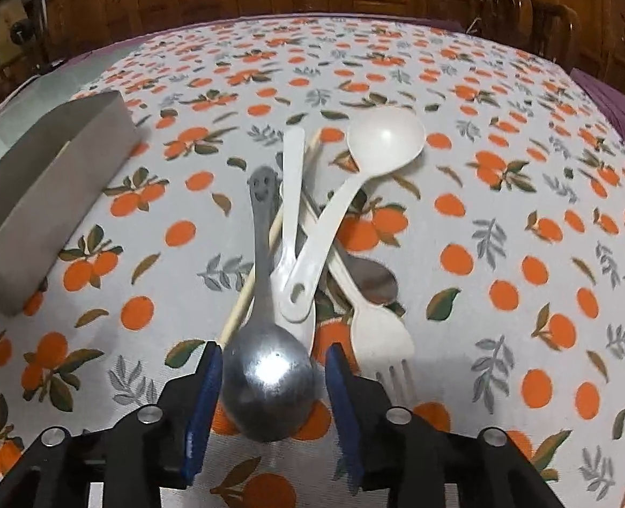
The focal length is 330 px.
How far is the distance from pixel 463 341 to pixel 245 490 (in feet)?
0.390

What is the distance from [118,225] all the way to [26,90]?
890 millimetres

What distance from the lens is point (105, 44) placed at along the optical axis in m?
1.160

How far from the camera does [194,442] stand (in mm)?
69

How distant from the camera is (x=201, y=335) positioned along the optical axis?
15.2cm

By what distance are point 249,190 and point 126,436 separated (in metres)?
0.174

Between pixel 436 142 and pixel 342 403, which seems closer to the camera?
pixel 342 403

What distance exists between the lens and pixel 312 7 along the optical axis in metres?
0.961

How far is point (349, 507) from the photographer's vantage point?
0.103m

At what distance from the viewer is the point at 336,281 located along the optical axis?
153 mm

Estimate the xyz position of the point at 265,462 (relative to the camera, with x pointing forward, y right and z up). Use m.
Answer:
(0.116, -0.017, -0.085)

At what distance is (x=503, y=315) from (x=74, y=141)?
298mm

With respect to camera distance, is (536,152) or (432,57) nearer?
(536,152)

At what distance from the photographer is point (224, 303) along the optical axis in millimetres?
162

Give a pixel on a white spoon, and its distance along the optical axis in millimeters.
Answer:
(295,210), 173 millimeters

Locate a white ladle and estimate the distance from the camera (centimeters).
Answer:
(383, 140), 21.5 centimeters

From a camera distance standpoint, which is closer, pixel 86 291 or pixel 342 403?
pixel 342 403

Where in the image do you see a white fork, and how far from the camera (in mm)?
(378,333), 127 mm

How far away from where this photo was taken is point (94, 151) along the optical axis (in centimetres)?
20.9

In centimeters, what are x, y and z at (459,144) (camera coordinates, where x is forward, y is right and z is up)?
(23.9, 12.1, 8.9)

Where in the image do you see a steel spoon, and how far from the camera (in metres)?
(268,382), 0.118 metres

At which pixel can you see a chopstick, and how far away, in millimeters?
(244,301), 157 millimeters
